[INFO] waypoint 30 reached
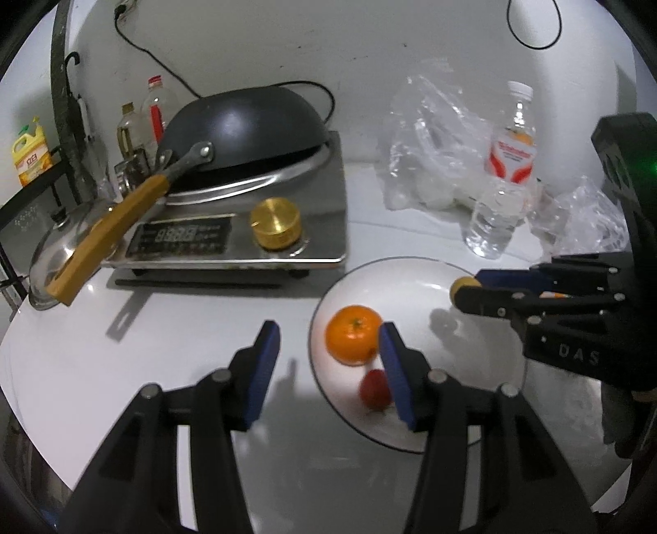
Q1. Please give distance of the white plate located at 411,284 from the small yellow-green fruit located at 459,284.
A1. Roughly 75 millimetres

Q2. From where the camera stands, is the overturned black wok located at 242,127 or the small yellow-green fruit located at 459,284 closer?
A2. The small yellow-green fruit

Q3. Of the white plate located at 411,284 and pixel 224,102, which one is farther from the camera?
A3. Pixel 224,102

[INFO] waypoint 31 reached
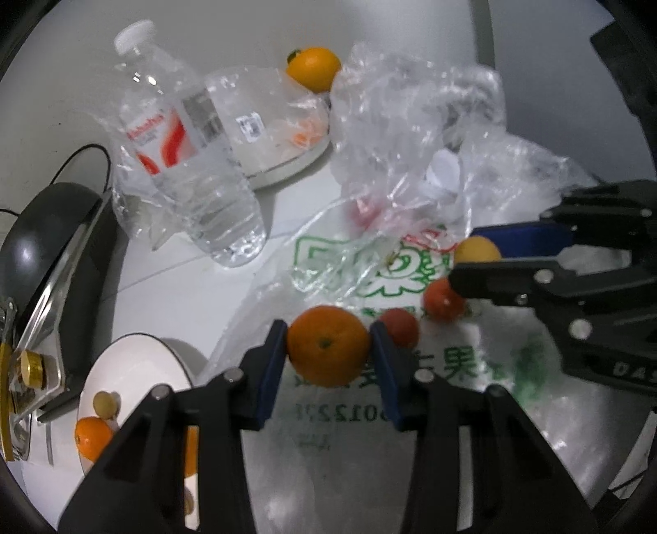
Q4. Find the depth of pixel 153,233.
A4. Roughly 274 millimetres

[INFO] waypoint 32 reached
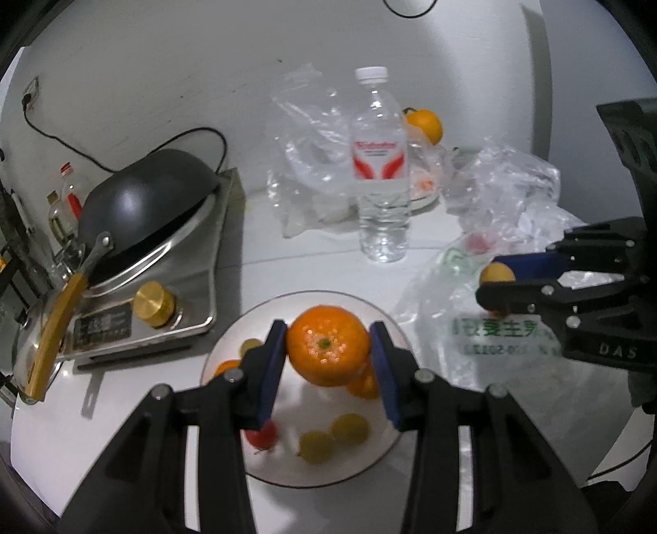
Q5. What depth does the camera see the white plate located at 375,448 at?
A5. Roughly 133 millimetres

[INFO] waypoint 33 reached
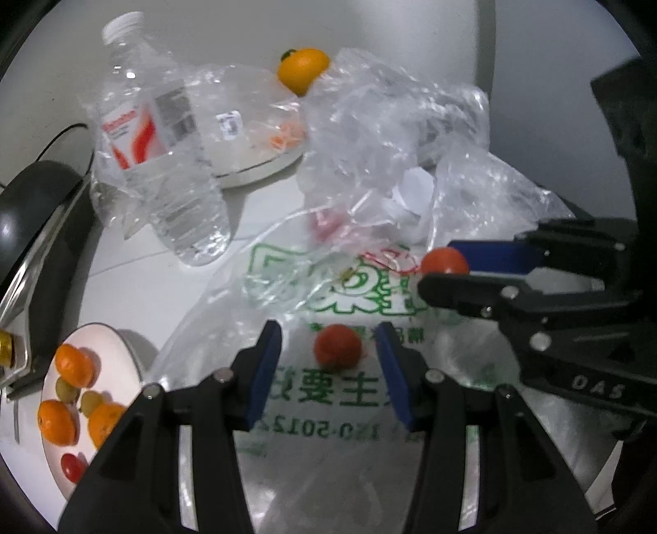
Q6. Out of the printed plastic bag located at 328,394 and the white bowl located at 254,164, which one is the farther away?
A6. The white bowl

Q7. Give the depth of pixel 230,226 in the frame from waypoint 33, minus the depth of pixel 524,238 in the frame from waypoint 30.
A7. -78 millimetres

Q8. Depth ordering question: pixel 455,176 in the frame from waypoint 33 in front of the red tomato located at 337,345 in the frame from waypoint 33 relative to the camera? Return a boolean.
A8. False

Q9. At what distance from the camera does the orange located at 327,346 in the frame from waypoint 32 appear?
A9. Roughly 100 millimetres

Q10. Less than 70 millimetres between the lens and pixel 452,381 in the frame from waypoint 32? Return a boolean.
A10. False

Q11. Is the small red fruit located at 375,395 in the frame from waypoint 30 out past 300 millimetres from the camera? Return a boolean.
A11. False

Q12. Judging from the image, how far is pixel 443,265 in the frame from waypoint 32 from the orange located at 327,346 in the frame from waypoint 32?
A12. Roughly 190 millimetres

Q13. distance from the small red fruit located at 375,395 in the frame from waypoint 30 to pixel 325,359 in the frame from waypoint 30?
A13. Roughly 43 millimetres

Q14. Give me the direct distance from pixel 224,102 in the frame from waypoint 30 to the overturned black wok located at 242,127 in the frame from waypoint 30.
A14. Roughly 58 millimetres

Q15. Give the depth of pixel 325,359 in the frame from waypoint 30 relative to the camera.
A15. Roughly 166 millimetres

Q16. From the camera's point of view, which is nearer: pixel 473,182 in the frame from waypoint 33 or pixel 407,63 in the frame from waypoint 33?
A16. Pixel 473,182 in the frame from waypoint 33

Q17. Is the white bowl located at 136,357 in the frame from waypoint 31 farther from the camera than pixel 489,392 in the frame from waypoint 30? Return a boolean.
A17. True

